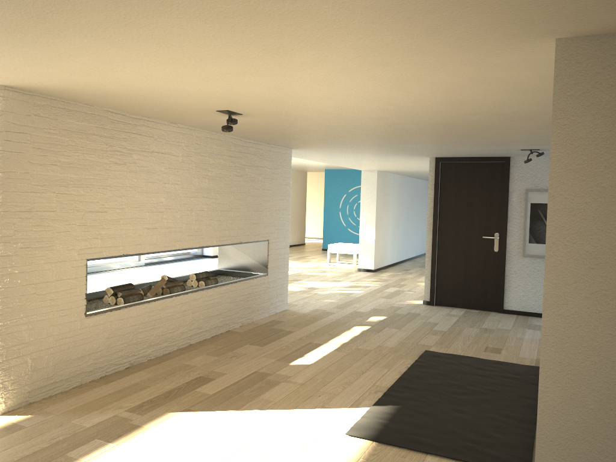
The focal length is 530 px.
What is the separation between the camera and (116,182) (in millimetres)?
3937

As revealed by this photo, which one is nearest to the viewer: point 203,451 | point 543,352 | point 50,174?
point 543,352

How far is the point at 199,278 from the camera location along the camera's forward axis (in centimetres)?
550

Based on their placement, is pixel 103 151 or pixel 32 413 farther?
pixel 103 151

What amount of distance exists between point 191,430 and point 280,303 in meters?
3.33

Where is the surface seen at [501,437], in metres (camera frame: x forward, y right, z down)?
(3.05, 1.11, 1.22)

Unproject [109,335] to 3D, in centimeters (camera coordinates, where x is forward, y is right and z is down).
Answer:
(394, -147, 83)

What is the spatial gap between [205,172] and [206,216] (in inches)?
16.2

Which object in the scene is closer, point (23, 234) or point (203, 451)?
point (203, 451)

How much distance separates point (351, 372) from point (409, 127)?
6.59ft

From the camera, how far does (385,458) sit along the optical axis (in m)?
2.79

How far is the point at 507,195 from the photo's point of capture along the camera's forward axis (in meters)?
6.60

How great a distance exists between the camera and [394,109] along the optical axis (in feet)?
11.6

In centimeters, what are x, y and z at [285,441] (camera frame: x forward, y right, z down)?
(296, -13, 120)

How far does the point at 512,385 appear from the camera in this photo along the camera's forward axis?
396 centimetres

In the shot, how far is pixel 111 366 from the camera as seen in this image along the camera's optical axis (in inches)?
157

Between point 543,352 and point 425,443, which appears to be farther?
point 425,443

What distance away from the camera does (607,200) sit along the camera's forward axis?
6.19ft

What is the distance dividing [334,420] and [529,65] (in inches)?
88.8

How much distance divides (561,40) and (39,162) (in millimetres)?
2980

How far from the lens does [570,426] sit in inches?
77.1

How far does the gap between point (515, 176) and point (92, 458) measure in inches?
221

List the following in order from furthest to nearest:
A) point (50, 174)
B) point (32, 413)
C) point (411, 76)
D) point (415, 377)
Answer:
point (415, 377) → point (50, 174) → point (32, 413) → point (411, 76)
